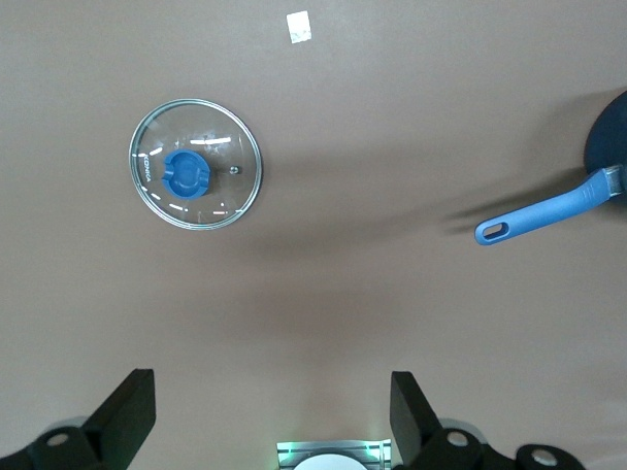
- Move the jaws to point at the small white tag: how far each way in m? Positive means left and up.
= (-0.009, +0.267)
